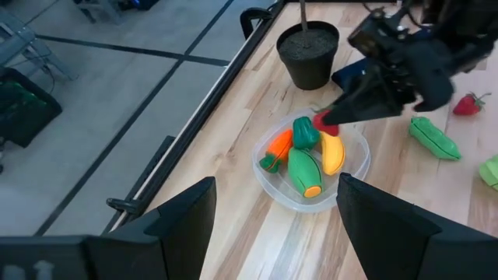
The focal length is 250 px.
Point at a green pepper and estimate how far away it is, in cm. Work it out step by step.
Position in the image: (304, 132)
Opposite edges: (306, 116), (306, 148)
Size in pixels = 148 - 116 = 32 px
Physical size ~ 5.8 cm
Depth = focal length * physical size / size in pixels = 250 * 5.8 / 32 = 45.3 cm
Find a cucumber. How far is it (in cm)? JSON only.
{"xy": [434, 138], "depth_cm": 39.2}
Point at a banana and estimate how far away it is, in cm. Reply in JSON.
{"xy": [332, 153], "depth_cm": 41.4}
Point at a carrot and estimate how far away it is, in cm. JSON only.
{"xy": [278, 146], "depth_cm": 44.3}
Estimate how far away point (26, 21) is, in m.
3.63
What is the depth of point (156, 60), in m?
2.36
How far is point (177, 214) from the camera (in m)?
0.07
